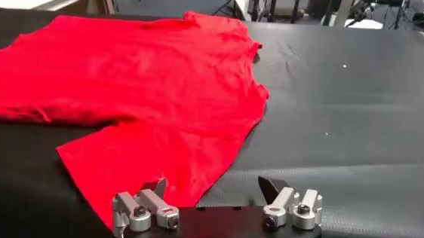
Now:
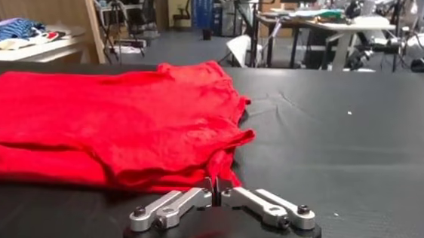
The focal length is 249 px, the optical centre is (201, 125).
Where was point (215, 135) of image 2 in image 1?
[241, 81]
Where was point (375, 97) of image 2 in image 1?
[367, 53]
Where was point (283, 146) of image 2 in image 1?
[291, 90]
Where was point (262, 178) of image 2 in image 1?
[277, 112]
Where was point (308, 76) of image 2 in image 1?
[312, 31]
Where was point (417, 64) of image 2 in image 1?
[419, 17]
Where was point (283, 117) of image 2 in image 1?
[291, 68]
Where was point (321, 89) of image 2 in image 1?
[323, 44]
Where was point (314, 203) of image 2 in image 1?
[313, 128]
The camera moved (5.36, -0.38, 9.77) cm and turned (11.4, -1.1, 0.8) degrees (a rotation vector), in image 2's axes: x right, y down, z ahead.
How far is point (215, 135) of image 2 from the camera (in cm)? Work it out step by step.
Match in image 1: (241, 81)
Lens distortion: small
Corrected for the turn = (241, 81) rotated by (-11.4, 1.1, -0.8) degrees = (245, 130)
Parallax in x = 245 - 215 = 30 px
Pixels from centre = 245 - 201 = 44 px
Depth = (focal length * move right - pixels from centre * move ahead) / parallax = (249 * 5.36 - 44 * 9.77) / 30 = (1334.64 - 429.88) / 30 = 904.76 / 30 = 30.2 cm
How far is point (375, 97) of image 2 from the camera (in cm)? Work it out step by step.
Match in image 1: (367, 53)
Lens distortion: small
Corrected for the turn = (367, 53) rotated by (-11.4, 1.1, -0.8) degrees = (367, 102)
Parallax in x = 367 - 375 = -8 px, too small to triangulate
Depth by eye: about 42.5 cm
